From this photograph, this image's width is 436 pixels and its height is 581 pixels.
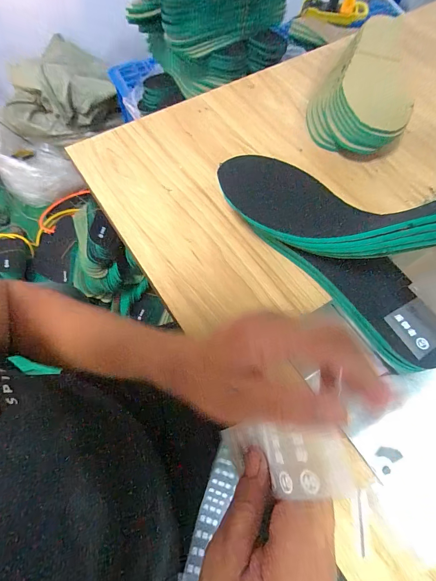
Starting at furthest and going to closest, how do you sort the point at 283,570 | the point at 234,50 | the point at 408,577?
1. the point at 234,50
2. the point at 408,577
3. the point at 283,570

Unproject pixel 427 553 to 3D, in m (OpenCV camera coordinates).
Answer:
(0.153, 0.191, 0.216)

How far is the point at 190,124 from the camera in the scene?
42.7 cm

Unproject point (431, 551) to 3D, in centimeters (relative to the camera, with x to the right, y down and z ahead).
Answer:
(15.5, 19.0, 21.6)

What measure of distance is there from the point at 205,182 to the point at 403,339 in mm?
280

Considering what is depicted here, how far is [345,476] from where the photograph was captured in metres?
0.24

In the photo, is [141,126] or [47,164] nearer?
[141,126]

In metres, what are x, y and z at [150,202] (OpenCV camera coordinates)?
(-0.083, -0.108, 0.364)

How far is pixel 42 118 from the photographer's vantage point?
1082 mm

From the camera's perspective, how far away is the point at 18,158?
1166 millimetres

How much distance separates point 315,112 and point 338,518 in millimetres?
474

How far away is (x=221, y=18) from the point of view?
0.57 meters

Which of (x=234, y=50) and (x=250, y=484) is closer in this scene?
(x=250, y=484)

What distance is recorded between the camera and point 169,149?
1.310ft

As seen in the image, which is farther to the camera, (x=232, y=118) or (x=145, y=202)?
(x=232, y=118)

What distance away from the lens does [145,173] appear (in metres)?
0.39

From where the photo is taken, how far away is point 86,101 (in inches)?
39.48

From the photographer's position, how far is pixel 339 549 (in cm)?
21.8

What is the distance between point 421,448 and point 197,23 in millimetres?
754

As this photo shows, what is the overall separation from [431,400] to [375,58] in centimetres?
45.3

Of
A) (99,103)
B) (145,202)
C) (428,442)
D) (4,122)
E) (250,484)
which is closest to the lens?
(250,484)

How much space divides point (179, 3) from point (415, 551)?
811 mm
